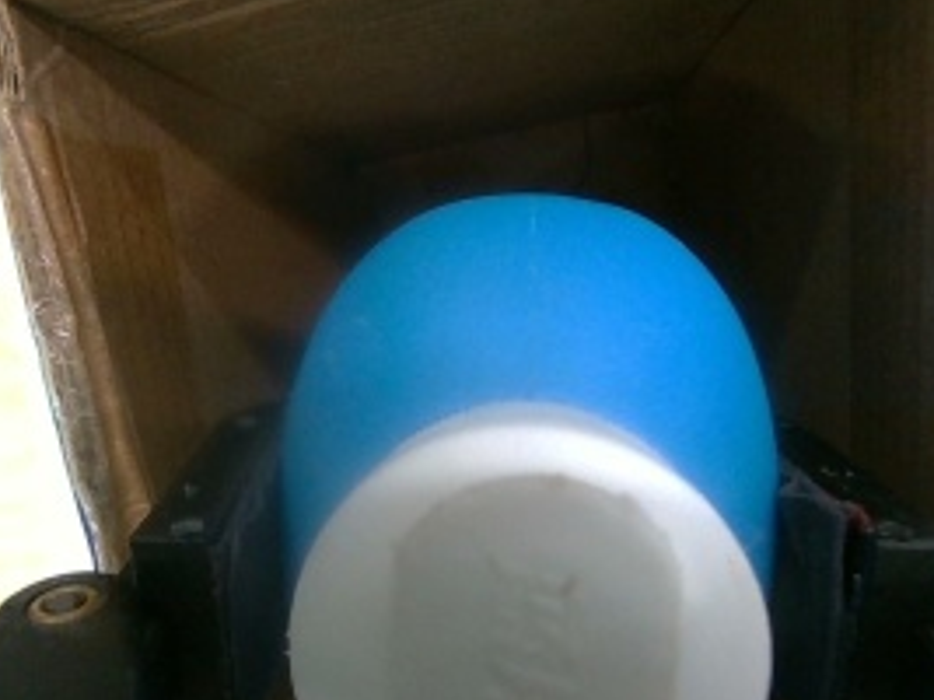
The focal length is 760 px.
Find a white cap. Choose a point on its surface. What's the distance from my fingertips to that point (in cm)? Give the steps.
Where the fingertips would meet: pixel (495, 457), depth: about 11.4 cm
White cap: pixel (529, 624), depth: about 6.0 cm
Forward = object depth - fingertip depth = 6.0 - 11.4 = -5.4 cm
Right of the fingertips: about -0.2 cm
Down from the fingertips: about 1.0 cm
Straight-line distance = sqrt(forward^2 + right^2 + down^2) = sqrt((-5.4)^2 + (-0.2)^2 + 1.0^2) = 5.5 cm
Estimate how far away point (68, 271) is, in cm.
8.4
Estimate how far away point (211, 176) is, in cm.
12.3
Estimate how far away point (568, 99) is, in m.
0.19
